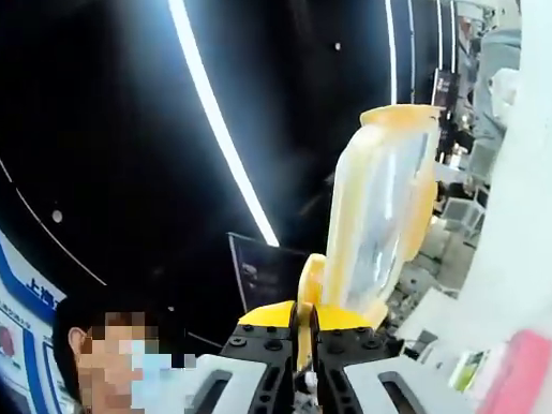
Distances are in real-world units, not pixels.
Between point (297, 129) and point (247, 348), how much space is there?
268.7 cm

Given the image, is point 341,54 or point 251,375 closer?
point 251,375

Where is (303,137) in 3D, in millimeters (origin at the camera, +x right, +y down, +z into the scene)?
(332, -846, 2679)

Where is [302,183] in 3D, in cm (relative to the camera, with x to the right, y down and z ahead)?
(35.4, -30.5, 298.8)

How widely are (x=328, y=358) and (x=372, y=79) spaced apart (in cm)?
396.7

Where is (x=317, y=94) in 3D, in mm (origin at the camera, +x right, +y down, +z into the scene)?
(487, -1380, 2524)

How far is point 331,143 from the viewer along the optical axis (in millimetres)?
3028

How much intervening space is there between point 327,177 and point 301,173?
56.8 centimetres

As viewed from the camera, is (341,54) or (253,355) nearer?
(253,355)

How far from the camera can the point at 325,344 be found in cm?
7.2

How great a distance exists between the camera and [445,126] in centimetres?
270.2

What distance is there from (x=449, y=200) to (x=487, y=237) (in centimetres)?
256.3

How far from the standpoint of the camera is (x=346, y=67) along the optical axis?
2.611 m

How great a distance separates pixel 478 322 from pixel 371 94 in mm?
3776

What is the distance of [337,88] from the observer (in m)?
2.675

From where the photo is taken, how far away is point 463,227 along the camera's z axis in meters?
2.446

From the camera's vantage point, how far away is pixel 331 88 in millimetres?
2625

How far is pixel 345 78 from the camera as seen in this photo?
2.697 meters

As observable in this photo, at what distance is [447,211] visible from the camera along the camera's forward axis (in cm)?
253.3
